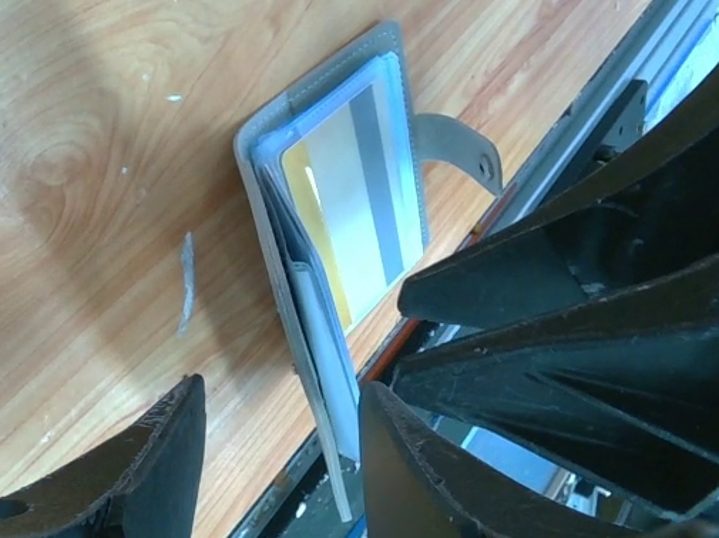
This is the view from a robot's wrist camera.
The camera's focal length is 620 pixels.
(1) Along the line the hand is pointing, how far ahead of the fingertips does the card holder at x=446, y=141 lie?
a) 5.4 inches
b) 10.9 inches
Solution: a) 5.4 inches
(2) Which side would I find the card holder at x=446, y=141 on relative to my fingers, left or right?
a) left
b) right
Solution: b) right
